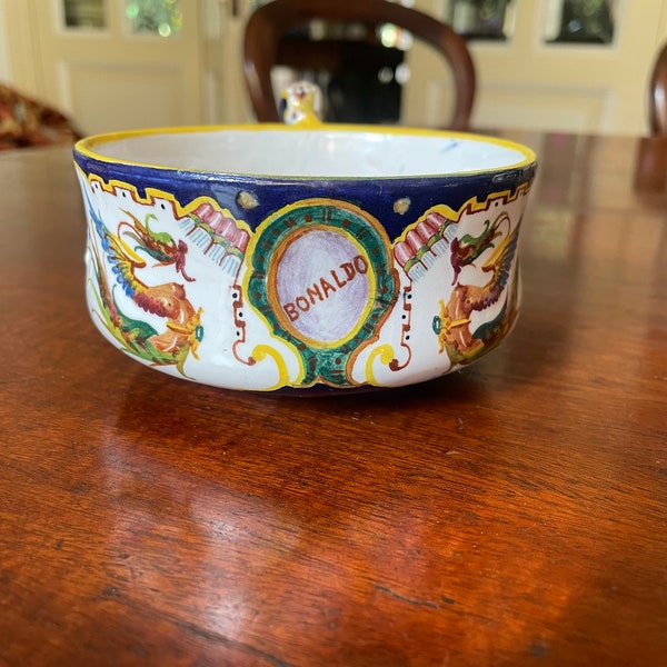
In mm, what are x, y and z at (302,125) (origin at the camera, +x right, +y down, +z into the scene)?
(-19, -127, 439)

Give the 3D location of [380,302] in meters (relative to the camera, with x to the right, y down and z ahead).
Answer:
(0.02, -0.01, 0.26)

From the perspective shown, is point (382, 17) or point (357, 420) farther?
point (382, 17)

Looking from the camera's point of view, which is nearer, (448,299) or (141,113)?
(448,299)

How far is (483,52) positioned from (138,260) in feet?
7.64

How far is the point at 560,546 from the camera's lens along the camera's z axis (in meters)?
0.21

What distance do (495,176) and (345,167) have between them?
199mm

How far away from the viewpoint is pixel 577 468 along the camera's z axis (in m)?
0.26

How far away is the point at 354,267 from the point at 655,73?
4.04ft

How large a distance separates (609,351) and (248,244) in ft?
0.68

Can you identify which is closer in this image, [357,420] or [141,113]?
[357,420]

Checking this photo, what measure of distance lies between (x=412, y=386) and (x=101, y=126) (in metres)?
3.10

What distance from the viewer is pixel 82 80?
3008 millimetres

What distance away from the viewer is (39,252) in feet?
1.68

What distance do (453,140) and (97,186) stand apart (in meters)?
0.21

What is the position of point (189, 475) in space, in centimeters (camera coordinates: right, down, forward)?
(-5, 5, 25)

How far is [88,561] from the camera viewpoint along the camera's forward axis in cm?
20

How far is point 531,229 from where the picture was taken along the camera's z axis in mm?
625

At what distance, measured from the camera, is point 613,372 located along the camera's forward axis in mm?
337

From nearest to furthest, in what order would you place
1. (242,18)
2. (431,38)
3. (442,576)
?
(442,576), (431,38), (242,18)

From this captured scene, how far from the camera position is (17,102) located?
7.78 feet

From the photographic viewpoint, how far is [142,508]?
0.23 m

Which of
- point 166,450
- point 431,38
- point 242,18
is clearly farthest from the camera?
point 242,18
